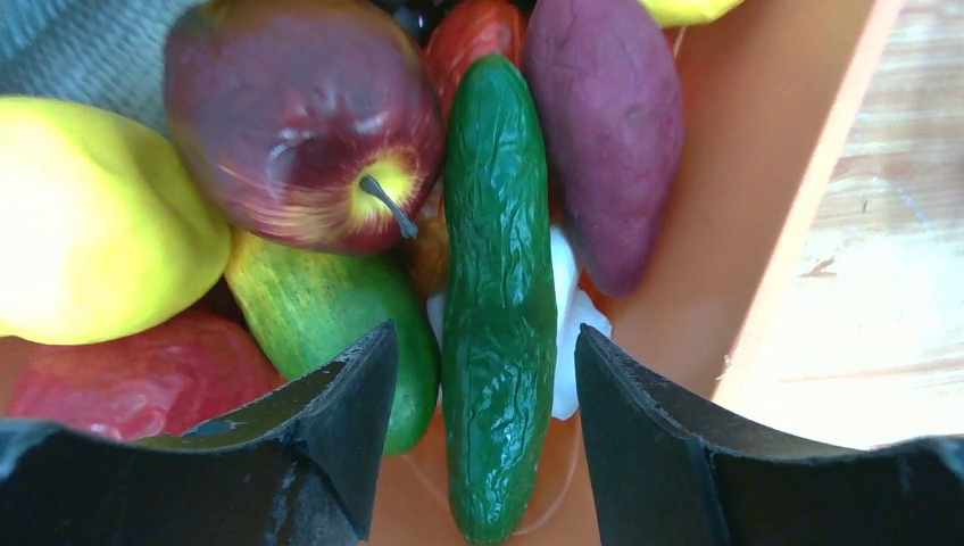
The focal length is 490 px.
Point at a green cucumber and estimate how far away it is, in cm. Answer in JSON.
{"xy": [495, 307], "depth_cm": 15.4}
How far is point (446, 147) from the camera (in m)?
0.150
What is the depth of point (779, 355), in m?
0.328
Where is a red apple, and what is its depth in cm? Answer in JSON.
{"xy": [296, 125], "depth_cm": 11.9}
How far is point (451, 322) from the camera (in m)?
0.164
